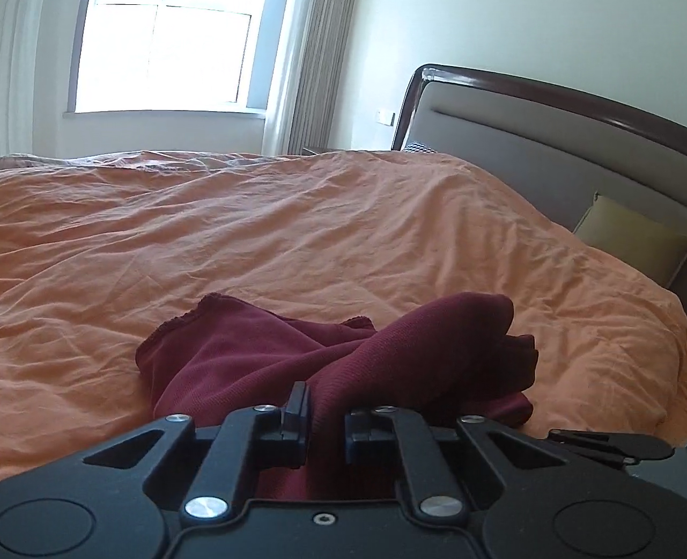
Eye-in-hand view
Q1. Would you say point (288,82) sits under 15 feet away from the camera? Return a boolean.
A1. true

Q2. Is the camera closer to point (133,339) than to point (365,251)? Return a boolean.
A2. true

Q3. is point (60,143) behind point (355,558) depth-wise
Return a boolean.
A3. true

Q4. So how far away from us is point (550,87) in this picture? Round it.
A4. The camera sees point (550,87) at a depth of 4 feet.

Q5. What is the direct line distance between point (365,251) and point (550,87)? Round it.
A5. Point (365,251) and point (550,87) sit about 4 feet from each other.

Q6. Checking: how far is point (443,124) from my camera right now? Round it.
A6. The z-distance from the camera to point (443,124) is 6 feet.

